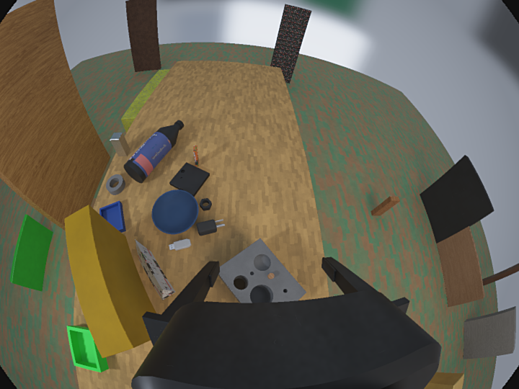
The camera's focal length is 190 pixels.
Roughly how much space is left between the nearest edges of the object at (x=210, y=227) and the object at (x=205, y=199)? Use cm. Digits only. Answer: 3.6
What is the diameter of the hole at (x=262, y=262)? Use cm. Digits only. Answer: 3.3
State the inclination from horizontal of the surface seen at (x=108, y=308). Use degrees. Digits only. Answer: 0
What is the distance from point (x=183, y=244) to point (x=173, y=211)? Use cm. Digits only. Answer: 8.8
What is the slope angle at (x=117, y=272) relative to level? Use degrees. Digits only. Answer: 90
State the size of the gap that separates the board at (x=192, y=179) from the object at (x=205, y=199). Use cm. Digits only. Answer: 2.5
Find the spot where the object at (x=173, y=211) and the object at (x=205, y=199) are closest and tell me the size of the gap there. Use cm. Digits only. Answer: 1.0
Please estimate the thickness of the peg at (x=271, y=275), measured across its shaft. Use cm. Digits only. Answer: 1.1
